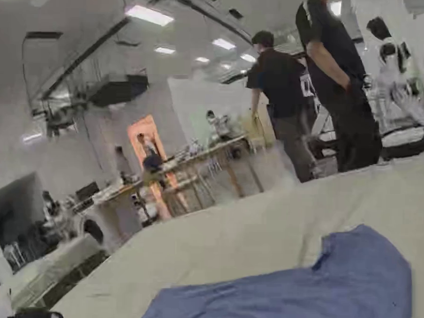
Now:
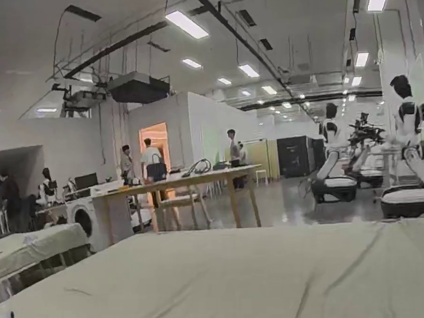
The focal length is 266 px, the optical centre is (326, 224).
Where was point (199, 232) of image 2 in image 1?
[202, 212]
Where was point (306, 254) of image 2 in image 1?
[303, 211]
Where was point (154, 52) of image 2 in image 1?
[124, 50]
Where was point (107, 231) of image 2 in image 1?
[117, 233]
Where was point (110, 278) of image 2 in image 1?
[127, 275]
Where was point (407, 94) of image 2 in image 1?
[385, 35]
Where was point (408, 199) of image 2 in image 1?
[405, 140]
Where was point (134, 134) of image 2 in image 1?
[124, 133]
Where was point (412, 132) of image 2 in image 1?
[397, 72]
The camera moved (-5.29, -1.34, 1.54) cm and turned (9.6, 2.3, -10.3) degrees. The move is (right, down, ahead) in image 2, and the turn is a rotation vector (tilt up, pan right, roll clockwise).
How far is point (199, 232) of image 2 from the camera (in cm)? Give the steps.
In image 1: (202, 212)
Lens distortion: too large to triangulate
Estimated depth ≈ 135.3 cm
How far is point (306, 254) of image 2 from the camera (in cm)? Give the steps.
In image 1: (303, 211)
Lens distortion: small
With the camera's turn undone = (303, 211) rotated by (-9.6, -2.3, 10.3) degrees = (291, 251)
Parallax in x = 291 - 306 = -15 px
Pixels from centre = 291 - 326 = -35 px
Depth = (focal length * move right - pixels from centre * move ahead) / parallax = (266 * (-5.29) - (-35) * 1.54) / (-15) = (-1407.14 - (-53.9)) / (-15) = -1353.24 / (-15) = 90.2 cm
